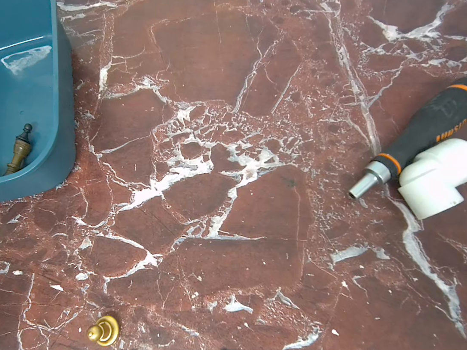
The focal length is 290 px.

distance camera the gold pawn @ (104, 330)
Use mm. 235 mm
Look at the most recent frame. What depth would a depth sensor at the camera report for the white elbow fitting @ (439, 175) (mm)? 288 mm
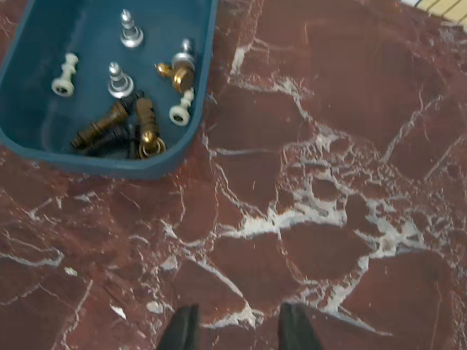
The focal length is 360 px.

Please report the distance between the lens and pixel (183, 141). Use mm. 273 mm
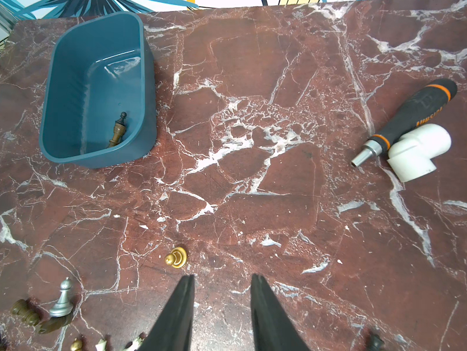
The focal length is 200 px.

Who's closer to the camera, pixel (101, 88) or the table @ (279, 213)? the table @ (279, 213)
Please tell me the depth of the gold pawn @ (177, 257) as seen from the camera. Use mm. 259 mm
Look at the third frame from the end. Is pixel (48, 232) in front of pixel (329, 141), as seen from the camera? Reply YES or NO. YES
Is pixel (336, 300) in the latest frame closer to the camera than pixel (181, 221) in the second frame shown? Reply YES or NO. YES
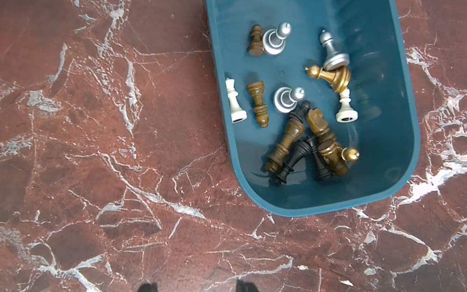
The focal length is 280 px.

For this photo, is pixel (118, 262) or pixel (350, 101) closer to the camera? pixel (118, 262)
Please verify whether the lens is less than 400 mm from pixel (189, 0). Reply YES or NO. YES
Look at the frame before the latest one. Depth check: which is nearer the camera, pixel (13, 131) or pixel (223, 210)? pixel (223, 210)
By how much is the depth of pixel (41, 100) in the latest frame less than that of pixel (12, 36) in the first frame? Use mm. 110 mm
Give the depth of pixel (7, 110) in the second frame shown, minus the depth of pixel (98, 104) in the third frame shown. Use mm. -63 mm
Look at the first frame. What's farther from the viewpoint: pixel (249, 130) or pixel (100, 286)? pixel (249, 130)
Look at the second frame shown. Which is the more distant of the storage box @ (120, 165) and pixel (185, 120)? pixel (185, 120)
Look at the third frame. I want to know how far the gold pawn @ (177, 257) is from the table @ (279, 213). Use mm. 149 mm
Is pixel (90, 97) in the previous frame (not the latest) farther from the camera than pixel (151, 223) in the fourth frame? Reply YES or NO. YES
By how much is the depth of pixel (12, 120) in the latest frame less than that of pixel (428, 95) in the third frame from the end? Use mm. 137 mm
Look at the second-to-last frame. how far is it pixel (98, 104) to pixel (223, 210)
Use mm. 300 mm
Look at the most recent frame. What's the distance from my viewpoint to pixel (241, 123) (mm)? 290 mm
